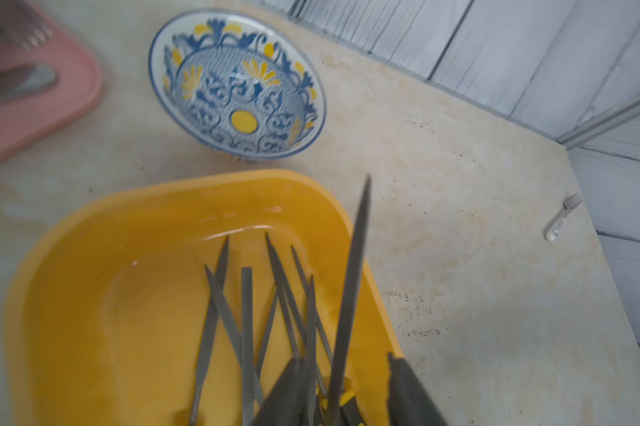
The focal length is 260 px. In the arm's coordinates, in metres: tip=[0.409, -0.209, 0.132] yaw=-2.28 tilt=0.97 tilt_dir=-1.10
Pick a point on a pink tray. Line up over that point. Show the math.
Pink tray: pixel (28, 102)
Spot straight below the gripper: (257, 345)
Offset right in the picture: about -0.163 m
Offset up in the picture: about 0.137 m
Picture right, in the arm's axes = (cos(yaw), sin(yaw)) = (cos(-2.28), sin(-2.28)) = (-0.651, -0.759)
Picture up, in the arm's axes = (-sin(yaw), cos(yaw)) = (0.759, -0.651)
Move = offset right * picture right + offset up * picture up = -0.163 * (-0.651, -0.759) + 0.137 * (0.759, -0.651) = (0.210, 0.035) m
Goal = tip + move = (0.409, -0.209) + (0.210, 0.035) = (0.619, -0.174) m
Distance to move = sqrt(0.210^2 + 0.035^2) = 0.213 m
Lined up already (within 0.02 m)? 0.213 >= 0.02, so no
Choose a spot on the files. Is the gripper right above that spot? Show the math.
Files: pixel (215, 313)
Spot straight below the gripper: (257, 345)
Offset right in the picture: about -0.032 m
Offset up in the picture: about 0.020 m
Picture right, in the arm's axes = (cos(yaw), sin(yaw)) = (cos(-2.28), sin(-2.28)) = (-0.651, -0.759)
Picture up, in the arm's axes = (-sin(yaw), cos(yaw)) = (0.759, -0.651)
Move = offset right * picture right + offset up * picture up = -0.032 * (-0.651, -0.759) + 0.020 * (0.759, -0.651) = (0.036, 0.011) m
Goal = tip + move = (0.409, -0.209) + (0.036, 0.011) = (0.445, -0.198) m
Distance to move = sqrt(0.036^2 + 0.011^2) = 0.038 m
Lined up (within 0.02 m)? 0.038 >= 0.02, so no
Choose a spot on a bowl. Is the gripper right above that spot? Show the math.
Bowl: pixel (238, 85)
Spot straight below the gripper: (257, 345)
Offset right in the picture: about -0.044 m
Offset up in the picture: about 0.198 m
Picture right, in the arm's axes = (cos(yaw), sin(yaw)) = (cos(-2.28), sin(-2.28)) = (-0.651, -0.759)
Picture up, in the arm's axes = (-sin(yaw), cos(yaw)) = (0.759, -0.651)
Move = offset right * picture right + offset up * picture up = -0.044 * (-0.651, -0.759) + 0.198 * (0.759, -0.651) = (0.179, -0.096) m
Goal = tip + move = (0.409, -0.209) + (0.179, -0.096) = (0.588, -0.305) m
Distance to move = sqrt(0.179^2 + (-0.096)^2) = 0.203 m
Lined up (within 0.02 m)? 0.203 >= 0.02, so no
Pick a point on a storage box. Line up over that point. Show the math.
Storage box: pixel (159, 211)
Spot straight below the gripper: (257, 345)
Offset right in the picture: about -0.074 m
Offset up in the picture: about 0.067 m
Picture right, in the arm's axes = (cos(yaw), sin(yaw)) = (cos(-2.28), sin(-2.28)) = (-0.651, -0.759)
Picture up, in the arm's axes = (-sin(yaw), cos(yaw)) = (0.759, -0.651)
Move = offset right * picture right + offset up * picture up = -0.074 * (-0.651, -0.759) + 0.067 * (0.759, -0.651) = (0.099, 0.013) m
Goal = tip + move = (0.409, -0.209) + (0.099, 0.013) = (0.508, -0.196) m
Distance to move = sqrt(0.099^2 + 0.013^2) = 0.100 m
Lined up already (within 0.02 m)? 0.100 >= 0.02, so no
